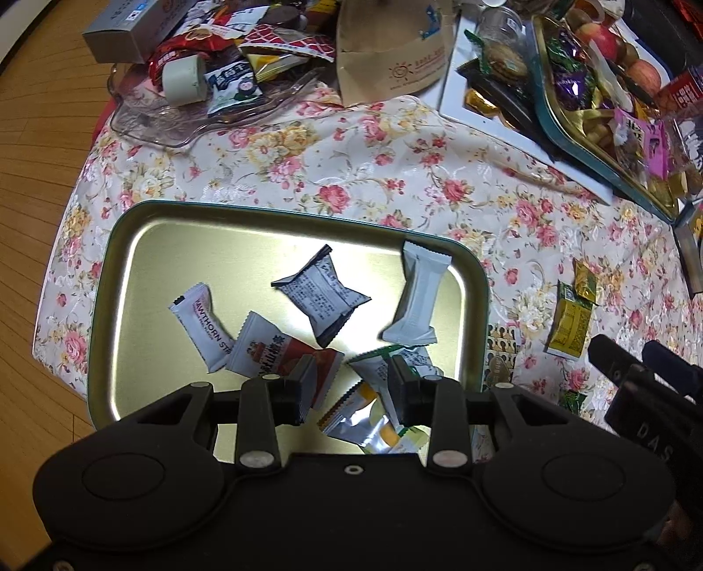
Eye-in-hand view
Checking: how far is the gold tin tray located at <132, 229> from my camera right now?
Answer:
Along the camera's viewing axis, the gold tin tray located at <132, 229> is 23.0 cm out.
Camera-to-white hawthorn strip packet located at <202, 330> range?
Answer:
The depth of the white hawthorn strip packet located at <202, 330> is 22.7 cm.
What depth would a depth sensor at the camera report for the grey printed packet located at <323, 294>?
Answer:
The depth at the grey printed packet located at <323, 294> is 23.3 cm.
Quick one: depth of the long white bar located at <418, 299>?
Answer:
The long white bar located at <418, 299> is at a depth of 23.8 cm.
Which one is closer up, pixel <536, 374> or pixel <133, 422>?
Answer:
Comparing pixel <536, 374> and pixel <133, 422>, the smaller distance from the camera belongs to pixel <133, 422>.
Camera distance of pixel <113, 369>?
Answer:
Pixel <113, 369> has a depth from the camera of 22.0 cm.
Between pixel <598, 389> and pixel <575, 128>, which is at greater depth?
Answer:
As for pixel <598, 389> and pixel <575, 128>, the farther away is pixel <598, 389>.
